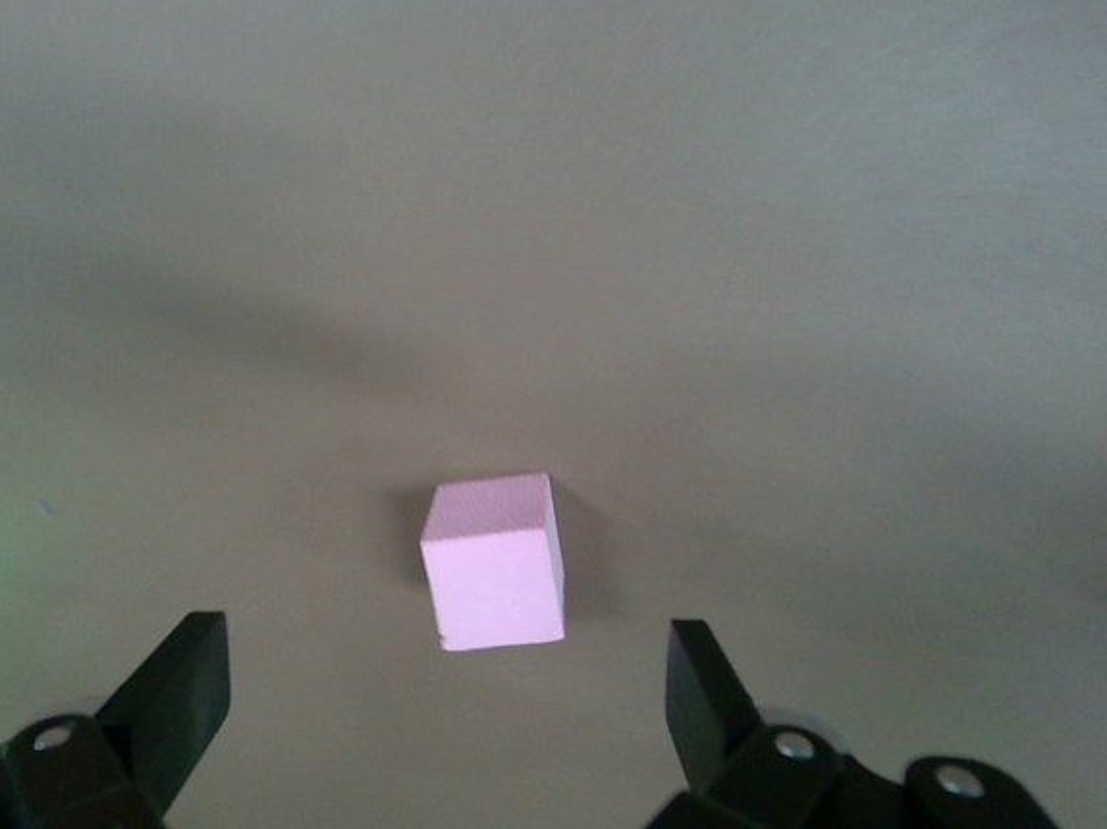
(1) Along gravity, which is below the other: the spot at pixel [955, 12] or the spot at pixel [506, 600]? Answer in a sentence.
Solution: It's the spot at pixel [955, 12].
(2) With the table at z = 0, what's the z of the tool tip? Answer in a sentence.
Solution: The tips are 22.3 cm up.
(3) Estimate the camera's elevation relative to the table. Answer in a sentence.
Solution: The camera is at 35.6 cm.
